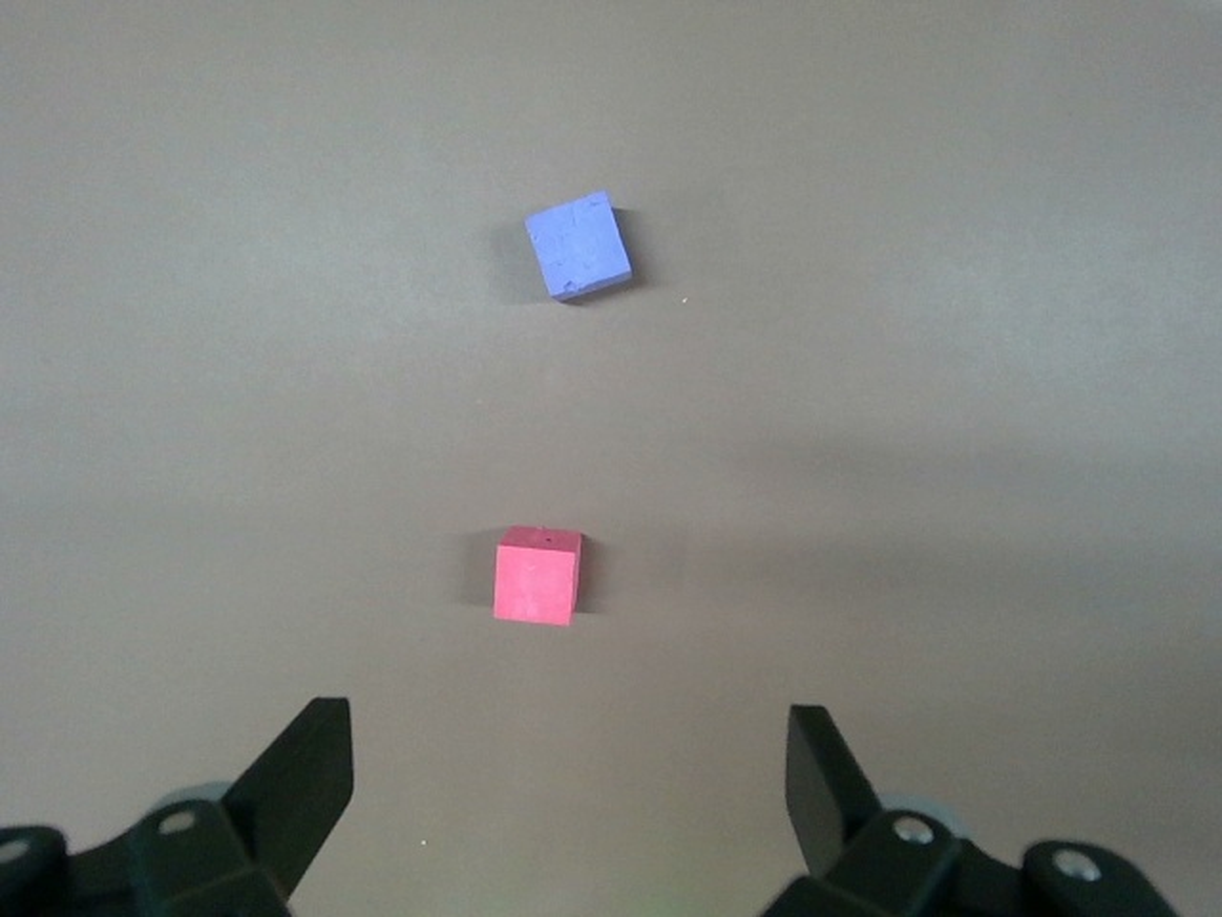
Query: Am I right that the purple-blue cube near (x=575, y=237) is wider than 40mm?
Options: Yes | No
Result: Yes
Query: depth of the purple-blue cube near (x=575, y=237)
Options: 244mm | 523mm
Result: 523mm
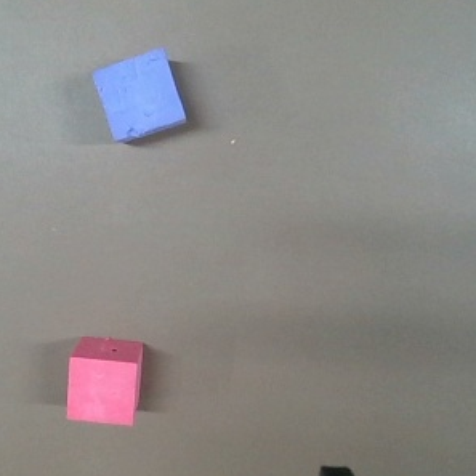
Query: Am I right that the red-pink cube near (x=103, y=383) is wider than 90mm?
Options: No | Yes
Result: No
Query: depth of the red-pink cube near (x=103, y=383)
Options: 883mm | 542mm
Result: 542mm
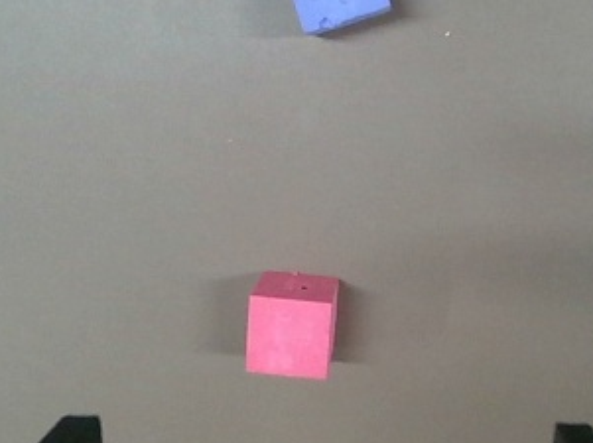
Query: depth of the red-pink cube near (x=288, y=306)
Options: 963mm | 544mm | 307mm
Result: 544mm
